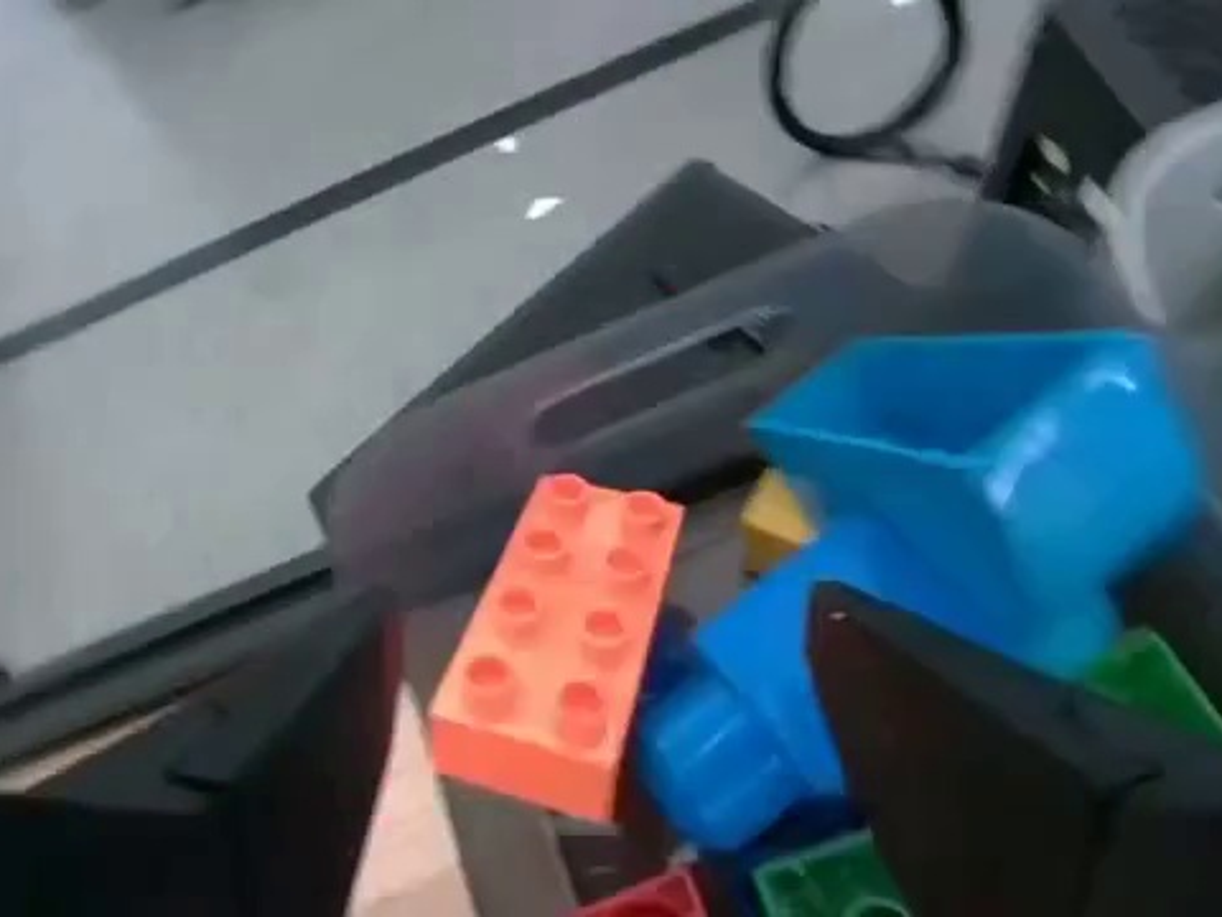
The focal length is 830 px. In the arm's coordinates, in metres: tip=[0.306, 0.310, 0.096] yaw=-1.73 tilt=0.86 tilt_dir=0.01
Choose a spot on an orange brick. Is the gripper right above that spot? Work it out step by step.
Orange brick: at (553, 635)
Where the gripper would land: (615, 661)
Offset right in the image: about -0.010 m
Offset up in the image: about 0.005 m
Image right, in the arm's axes = (cos(yaw), sin(yaw)) = (cos(-1.73), sin(-1.73)) = (-0.159, -0.987)
Image up, in the arm's axes = (-sin(yaw), cos(yaw)) = (0.987, -0.159)
Move = offset right * image right + offset up * image up = -0.010 * (-0.159, -0.987) + 0.005 * (0.987, -0.159) = (0.007, 0.009) m
Goal = tip + move = (0.306, 0.310) + (0.007, 0.009) = (0.313, 0.319) m
Distance to move = sqrt(0.007^2 + 0.009^2) = 0.011 m
Lined up (within 0.02 m)? 0.011 < 0.02, so yes
